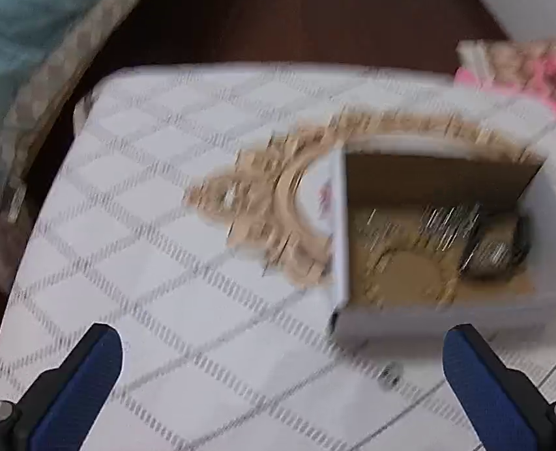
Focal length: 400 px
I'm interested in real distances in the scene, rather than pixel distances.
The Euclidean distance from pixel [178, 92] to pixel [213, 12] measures 45.1 in.
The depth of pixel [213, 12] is 53.1 in.
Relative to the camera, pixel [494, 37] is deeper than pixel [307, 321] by 37.2 in.
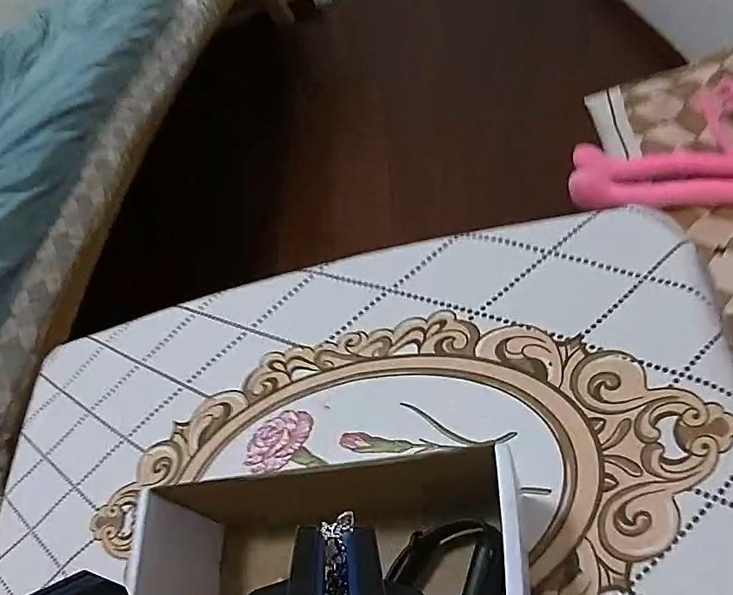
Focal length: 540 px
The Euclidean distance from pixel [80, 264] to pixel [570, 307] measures 27.2 in.
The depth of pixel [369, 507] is 9.7 in.
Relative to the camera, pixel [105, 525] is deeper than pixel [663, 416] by 3.4 in.
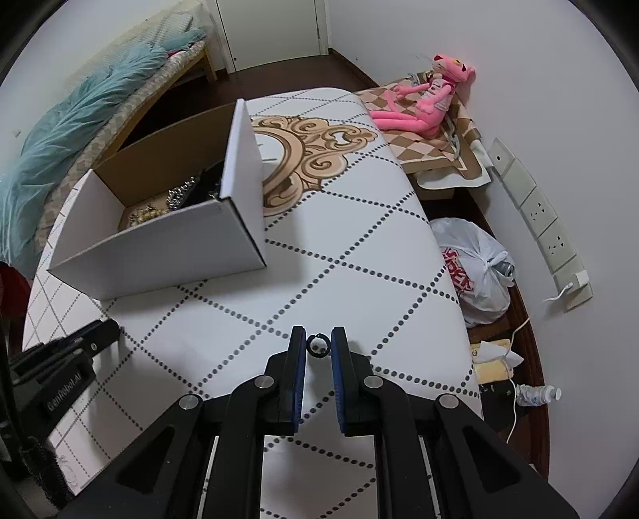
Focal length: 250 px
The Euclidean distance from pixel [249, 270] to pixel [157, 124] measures 75.0 in.
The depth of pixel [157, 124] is 49.9 in.
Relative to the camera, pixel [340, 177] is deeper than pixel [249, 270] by 1.3 in.
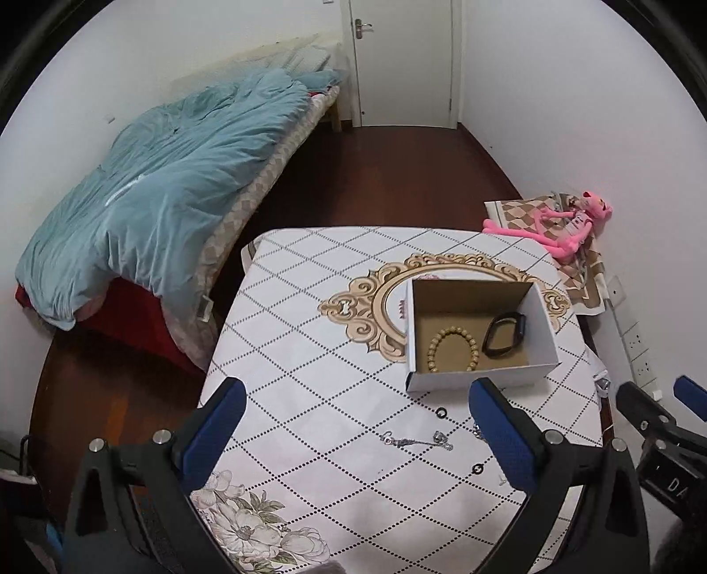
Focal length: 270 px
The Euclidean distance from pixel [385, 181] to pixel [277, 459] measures 57.8 in.
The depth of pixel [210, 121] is 40.0 in.
